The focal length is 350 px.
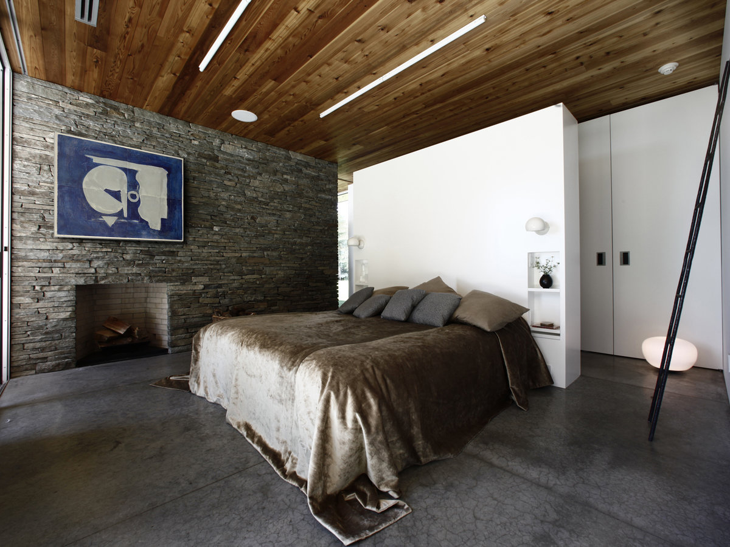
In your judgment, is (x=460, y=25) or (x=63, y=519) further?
(x=460, y=25)

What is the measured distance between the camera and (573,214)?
319 cm

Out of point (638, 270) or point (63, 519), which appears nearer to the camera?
point (63, 519)

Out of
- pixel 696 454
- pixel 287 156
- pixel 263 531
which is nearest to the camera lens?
pixel 263 531

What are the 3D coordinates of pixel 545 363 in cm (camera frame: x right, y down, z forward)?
(162, 80, 308)

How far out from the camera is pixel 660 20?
8.39ft

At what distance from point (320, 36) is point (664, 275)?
4173mm

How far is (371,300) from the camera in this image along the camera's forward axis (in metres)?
3.47

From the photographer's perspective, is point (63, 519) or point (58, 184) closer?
point (63, 519)

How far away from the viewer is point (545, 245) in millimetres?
3114

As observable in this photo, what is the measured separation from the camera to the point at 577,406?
8.50 ft

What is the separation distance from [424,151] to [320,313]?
2246 mm

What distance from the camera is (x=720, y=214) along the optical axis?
3.30 meters

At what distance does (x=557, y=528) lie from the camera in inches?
54.5

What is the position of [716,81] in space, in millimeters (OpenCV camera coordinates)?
(3484, -1908, 3372)

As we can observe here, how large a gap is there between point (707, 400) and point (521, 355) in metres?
1.42

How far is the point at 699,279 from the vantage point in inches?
138

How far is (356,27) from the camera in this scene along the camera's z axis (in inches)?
108

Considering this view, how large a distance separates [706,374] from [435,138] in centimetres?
418

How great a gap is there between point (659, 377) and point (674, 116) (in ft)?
10.1

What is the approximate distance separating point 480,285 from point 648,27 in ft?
8.02

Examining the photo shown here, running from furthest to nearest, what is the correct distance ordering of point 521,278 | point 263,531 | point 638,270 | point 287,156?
point 287,156, point 638,270, point 521,278, point 263,531

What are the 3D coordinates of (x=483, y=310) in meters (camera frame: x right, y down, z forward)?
(0.96, 0.29, 2.79)
